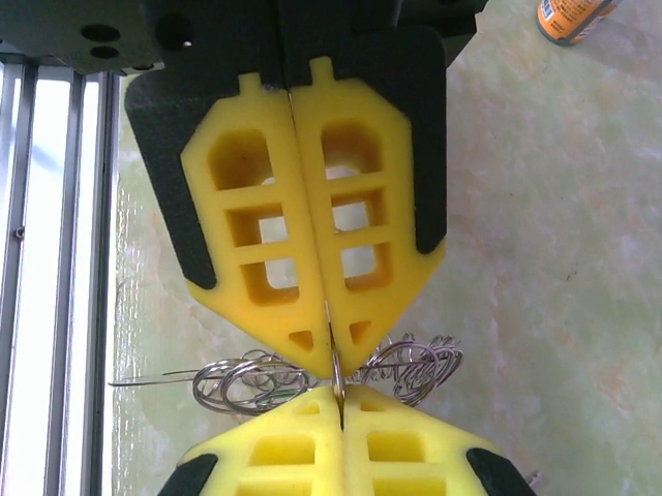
Q: closer to camera: the spot at x=368, y=138 or the spot at x=428, y=21? Answer in JSON.
A: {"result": "spot at x=368, y=138"}
Q: How far back from the spot at x=6, y=214 is the spot at x=637, y=168 along the optical axis (cm)? Roughly is fine. Answer in JSON.
A: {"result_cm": 11}
Q: What is the depth value of the spot at x=217, y=371 (cm)? Roughly is fine. Answer in JSON.
A: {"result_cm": 25}
Q: What's the camera depth reading for the spot at x=137, y=221 (cm)? Roughly is fine. Answer in JSON.
A: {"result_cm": 26}
Q: how far is it the spot at x=217, y=371 to the spot at x=303, y=324
(Unit: cm) Roughly is fine. Answer in JSON.
A: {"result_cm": 19}
Q: Estimate the camera's range to the spot at x=303, y=324. (Unit: cm) Roughly is fine. Answer in JSON.
A: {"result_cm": 8}
Q: Between the spot at x=637, y=168 and the spot at x=368, y=138, what's the distance (cm)? Roughly is fine. Answer in JSON.
A: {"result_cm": 39}
